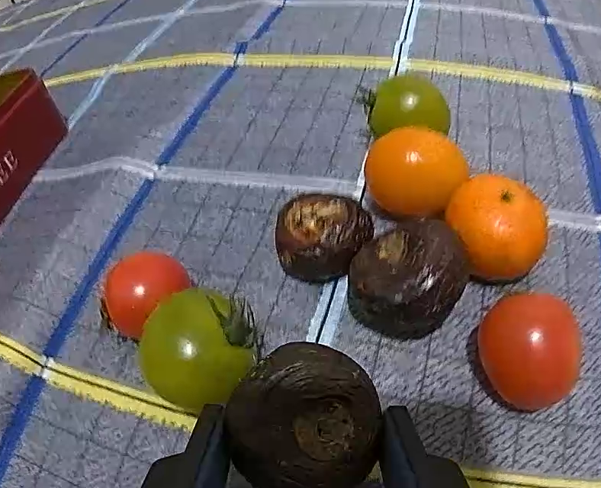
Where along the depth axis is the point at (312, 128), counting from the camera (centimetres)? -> That's 23.1 centimetres.
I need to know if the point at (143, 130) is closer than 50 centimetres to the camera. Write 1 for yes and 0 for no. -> 1
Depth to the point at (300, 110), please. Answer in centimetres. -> Looks like 24.3 centimetres.
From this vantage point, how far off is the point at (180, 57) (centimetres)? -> Maybe 31.3 centimetres.
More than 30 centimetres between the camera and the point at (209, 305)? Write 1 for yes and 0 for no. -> 0
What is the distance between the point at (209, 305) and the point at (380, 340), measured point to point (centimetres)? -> My estimate is 5.8 centimetres.
